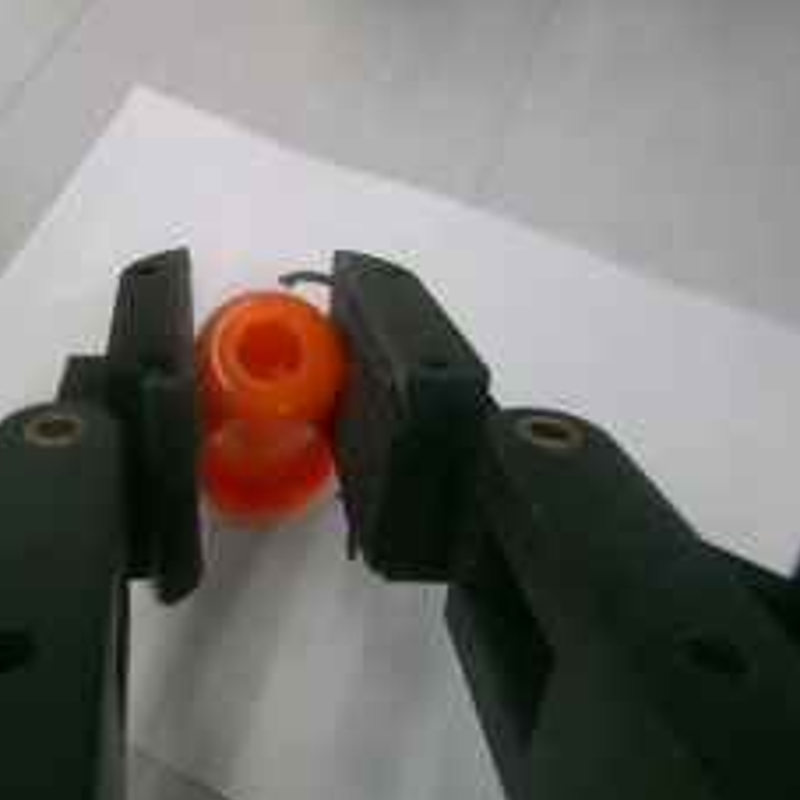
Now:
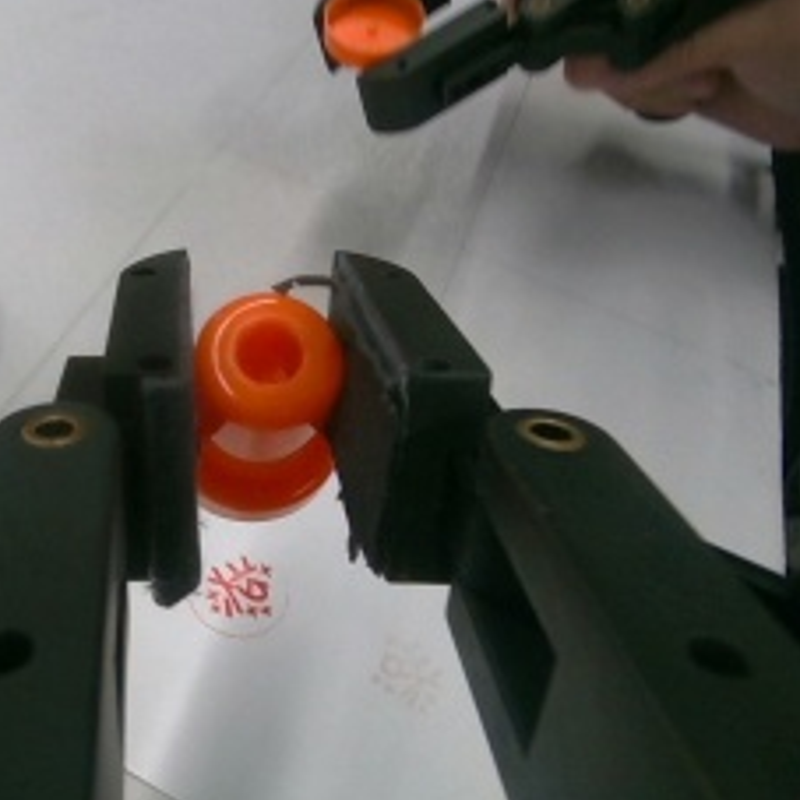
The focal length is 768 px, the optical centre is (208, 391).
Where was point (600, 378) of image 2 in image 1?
[791, 94]
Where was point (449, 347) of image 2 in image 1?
on the gripper
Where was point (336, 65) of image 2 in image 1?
out of view
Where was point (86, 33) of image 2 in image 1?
out of view
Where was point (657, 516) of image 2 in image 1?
on the gripper
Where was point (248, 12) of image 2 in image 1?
out of view
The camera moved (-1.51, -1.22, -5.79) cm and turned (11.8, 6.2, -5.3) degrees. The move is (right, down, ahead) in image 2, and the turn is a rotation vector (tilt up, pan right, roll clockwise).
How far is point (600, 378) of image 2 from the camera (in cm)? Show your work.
Match in image 1: (791, 94)
Lens distortion: too large to triangulate
Estimated depth ≈ 23.2 cm
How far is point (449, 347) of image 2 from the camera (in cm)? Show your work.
Match in image 1: it moves with the camera, so can't triangulate
Estimated depth ≈ 8.4 cm
